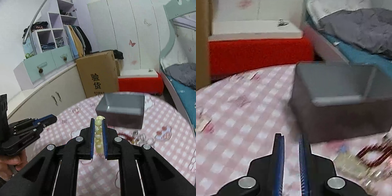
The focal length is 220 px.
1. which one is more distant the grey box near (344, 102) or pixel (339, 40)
Looks like pixel (339, 40).
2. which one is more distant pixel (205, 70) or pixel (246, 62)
Looks like pixel (246, 62).
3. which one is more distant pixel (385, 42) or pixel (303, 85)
Looks like pixel (385, 42).
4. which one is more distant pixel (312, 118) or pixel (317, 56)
Looks like pixel (317, 56).
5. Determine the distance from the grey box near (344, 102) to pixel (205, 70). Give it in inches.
~38.2 inches
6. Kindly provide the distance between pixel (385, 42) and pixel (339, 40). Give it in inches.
My estimate is 12.2 inches.
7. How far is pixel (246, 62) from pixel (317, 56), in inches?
22.0 inches or so.
